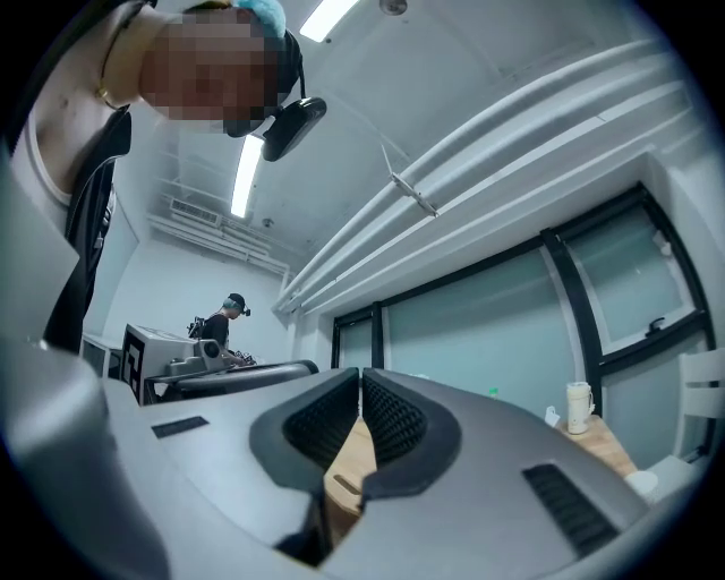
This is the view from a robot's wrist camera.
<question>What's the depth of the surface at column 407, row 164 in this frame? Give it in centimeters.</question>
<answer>169.2 cm</answer>
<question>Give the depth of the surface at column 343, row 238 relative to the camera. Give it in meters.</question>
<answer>1.268 m</answer>
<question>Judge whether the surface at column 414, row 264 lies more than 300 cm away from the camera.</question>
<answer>no</answer>
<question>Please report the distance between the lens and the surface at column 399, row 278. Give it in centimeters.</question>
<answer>142.2 cm</answer>
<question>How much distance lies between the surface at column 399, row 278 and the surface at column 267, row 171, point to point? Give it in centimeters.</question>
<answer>221.0 cm</answer>
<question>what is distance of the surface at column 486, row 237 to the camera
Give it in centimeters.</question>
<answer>93.1 cm</answer>
